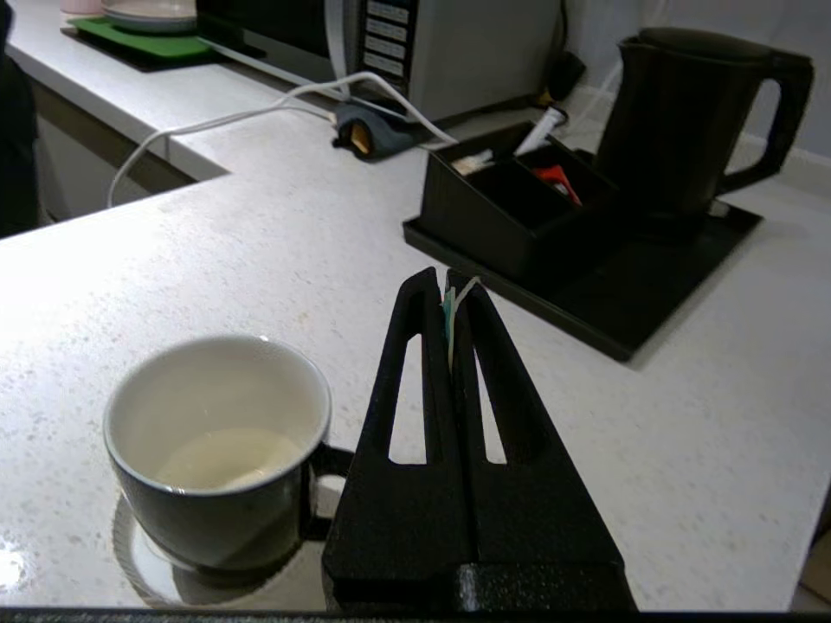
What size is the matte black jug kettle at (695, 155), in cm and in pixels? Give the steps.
True span: about 17.1 cm
Opposite edges: (681, 222), (721, 35)
Span in pixels = sqrt((721 - 681)^2 + (222 - 35)^2) = 191 px
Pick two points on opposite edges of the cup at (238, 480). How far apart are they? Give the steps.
True span: about 11.1 cm
Opposite edges: (192, 342), (270, 573)
Span in pixels = sqrt((270 - 192)^2 + (573 - 342)^2) = 244 px
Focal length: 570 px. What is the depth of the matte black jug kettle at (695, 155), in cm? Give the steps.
Depth = focal length * true span / span in pixels = 570 * 17.1 / 191 = 51.0 cm
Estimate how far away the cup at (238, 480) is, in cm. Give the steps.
Depth = focal length * true span / span in pixels = 570 * 11.1 / 244 = 25.9 cm
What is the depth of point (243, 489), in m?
0.204
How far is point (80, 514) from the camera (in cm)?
28.7
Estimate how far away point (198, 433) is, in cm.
26.2
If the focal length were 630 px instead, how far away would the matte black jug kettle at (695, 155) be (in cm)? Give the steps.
Depth = focal length * true span / span in pixels = 630 * 17.1 / 191 = 56.4 cm
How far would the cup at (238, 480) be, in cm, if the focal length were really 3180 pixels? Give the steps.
Depth = focal length * true span / span in pixels = 3180 * 11.1 / 244 = 144.7 cm
